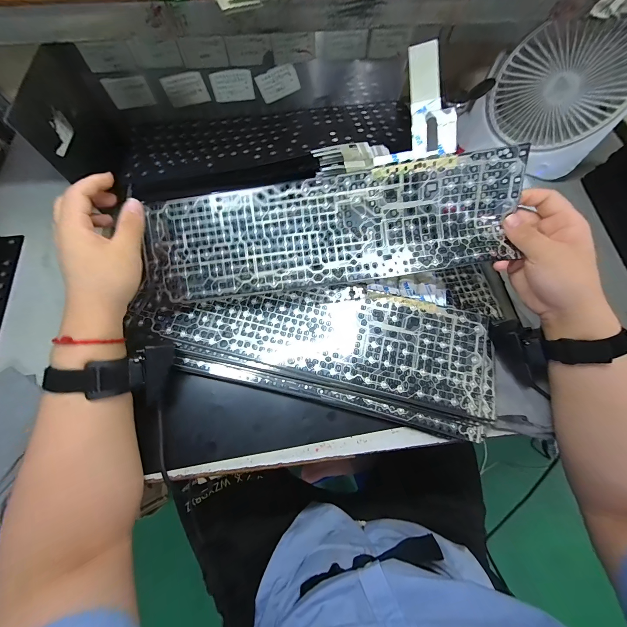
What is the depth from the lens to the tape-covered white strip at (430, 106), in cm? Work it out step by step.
Edges: (430, 40), (435, 154)
True span across the line of sight ≈ 11.6 cm
Span in the image = √((435 - 430)² + (154 - 40)²) = 114 px
Focal length ≈ 270 px
Depth = focal length · true span / span in the image = 270 · 11.6 / 114 = 27.5 cm
